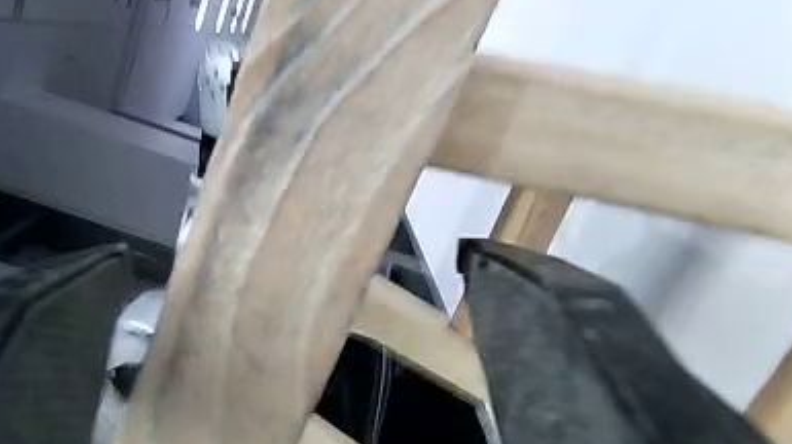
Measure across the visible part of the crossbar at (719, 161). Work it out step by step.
Physical size ~ 2.1 cm
Endpoints: (706, 223), (733, 99)
Size in pixels = sqrt((733 - 706)**2 + (223 - 99)**2) = 127 px
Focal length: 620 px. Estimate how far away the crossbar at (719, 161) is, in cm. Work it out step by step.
Distance from the camera = focal length * physical size / size in pixels = 620 * 2.1 / 127 = 10.3 cm
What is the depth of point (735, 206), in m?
0.104
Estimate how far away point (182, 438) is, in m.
0.093
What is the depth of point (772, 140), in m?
0.103
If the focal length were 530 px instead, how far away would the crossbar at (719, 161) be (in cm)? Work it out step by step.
Distance from the camera = focal length * physical size / size in pixels = 530 * 2.1 / 127 = 8.8 cm
